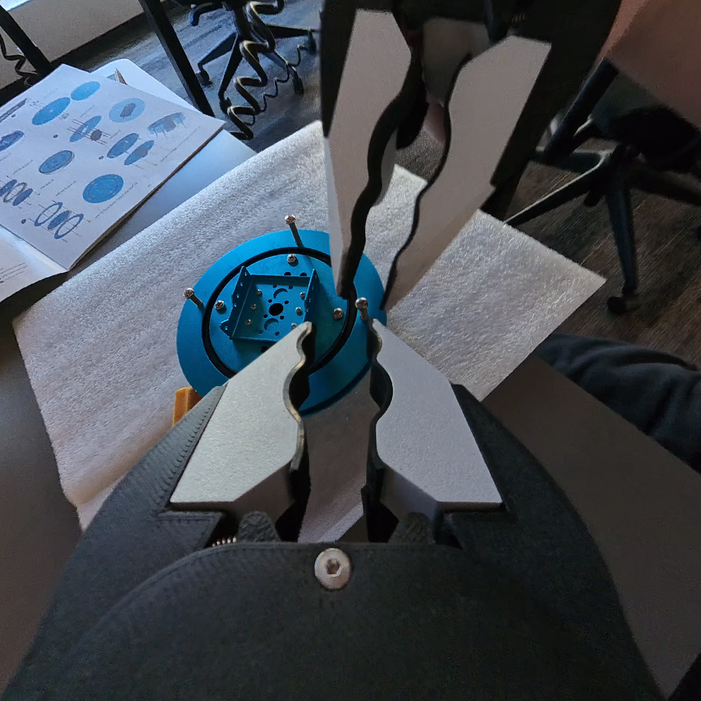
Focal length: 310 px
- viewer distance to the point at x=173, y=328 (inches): 8
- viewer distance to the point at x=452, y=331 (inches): 7
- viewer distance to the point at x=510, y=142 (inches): 4
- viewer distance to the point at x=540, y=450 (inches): 6
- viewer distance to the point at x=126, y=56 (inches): 81
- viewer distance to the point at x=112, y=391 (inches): 8
